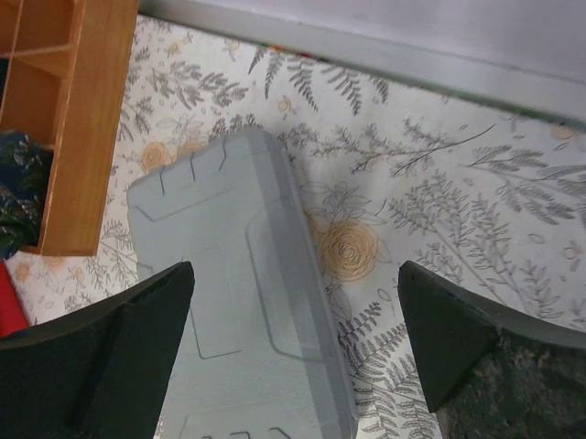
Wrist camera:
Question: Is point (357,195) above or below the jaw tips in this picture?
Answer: Above

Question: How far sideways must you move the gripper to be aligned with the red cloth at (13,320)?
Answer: Left 10.7 in

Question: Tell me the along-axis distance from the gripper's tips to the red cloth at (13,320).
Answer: 2.6 in

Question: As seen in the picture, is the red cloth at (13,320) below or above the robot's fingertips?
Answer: Below

